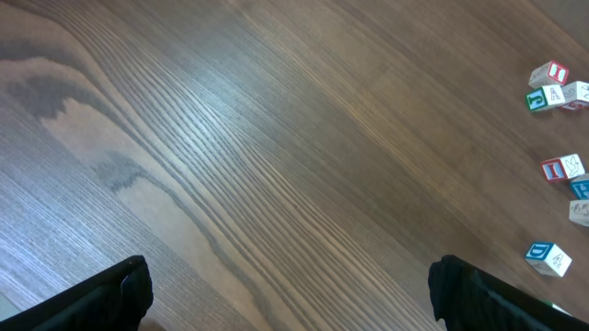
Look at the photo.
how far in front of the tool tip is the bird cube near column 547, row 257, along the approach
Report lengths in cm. That'd be 21.2 cm.
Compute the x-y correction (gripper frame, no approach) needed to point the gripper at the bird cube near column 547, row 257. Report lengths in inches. The alignment correction needed for the bird cube near column 547, row 257 in the gripper frame is 12.4 in right and 7.6 in down.
